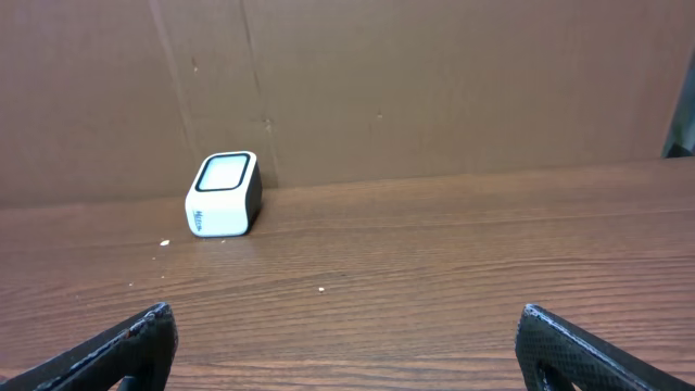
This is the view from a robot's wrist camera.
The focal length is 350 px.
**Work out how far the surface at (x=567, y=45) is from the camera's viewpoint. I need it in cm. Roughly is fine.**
53 cm

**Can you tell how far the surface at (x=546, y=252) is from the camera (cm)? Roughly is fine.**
40 cm

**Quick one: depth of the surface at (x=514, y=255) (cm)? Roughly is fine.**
40 cm

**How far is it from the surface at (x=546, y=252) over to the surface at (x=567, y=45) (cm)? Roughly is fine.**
34 cm

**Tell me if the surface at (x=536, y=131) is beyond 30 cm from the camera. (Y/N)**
Y

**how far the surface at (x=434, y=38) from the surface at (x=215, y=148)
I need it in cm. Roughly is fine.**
41 cm

